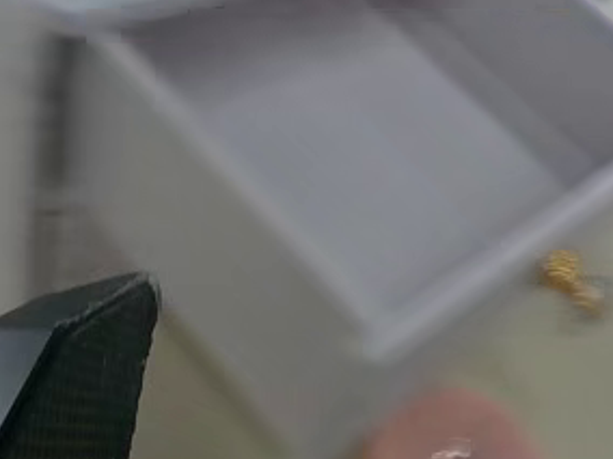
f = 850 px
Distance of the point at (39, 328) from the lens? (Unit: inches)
approximately 3.1 in
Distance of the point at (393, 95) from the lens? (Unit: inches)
approximately 9.6 in
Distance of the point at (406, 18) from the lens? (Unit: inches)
approximately 10.5 in
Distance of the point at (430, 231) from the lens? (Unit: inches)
approximately 8.4 in
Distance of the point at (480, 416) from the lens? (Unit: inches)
approximately 10.4 in
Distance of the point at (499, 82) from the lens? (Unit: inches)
approximately 10.1 in
